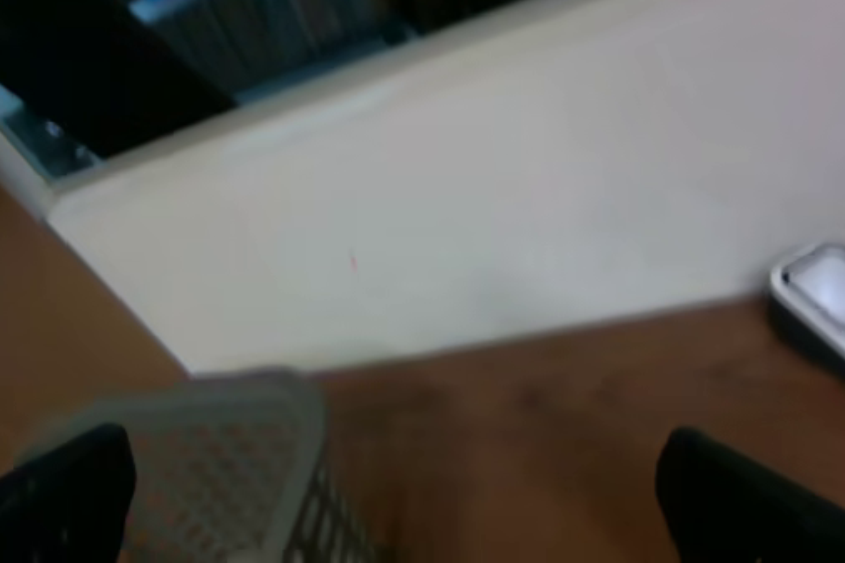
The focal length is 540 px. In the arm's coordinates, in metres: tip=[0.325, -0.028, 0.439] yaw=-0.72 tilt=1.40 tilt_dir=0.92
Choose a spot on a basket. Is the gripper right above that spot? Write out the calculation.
Basket: at (214, 461)
Where the gripper would land: below the image
Gap right in the image ≈ -0.249 m
Gap up in the image ≈ 0.203 m
Image right, in the arm's axes = (cos(yaw), sin(yaw)) = (cos(-0.72), sin(-0.72)) = (0.752, -0.659)
Image up, in the arm's axes = (-sin(yaw), cos(yaw)) = (0.659, 0.752)
Move = gap right * image right + gap up * image up = -0.249 * (0.752, -0.659) + 0.203 * (0.659, 0.752) = (-0.053, 0.317) m
Target = tip + move = (0.325, -0.028) + (-0.053, 0.317) = (0.272, 0.289) m
Distance to move = sqrt((-0.053)^2 + 0.317^2) = 0.321 m
Lined up (within 0.02 m)? 0.321 >= 0.02, so no
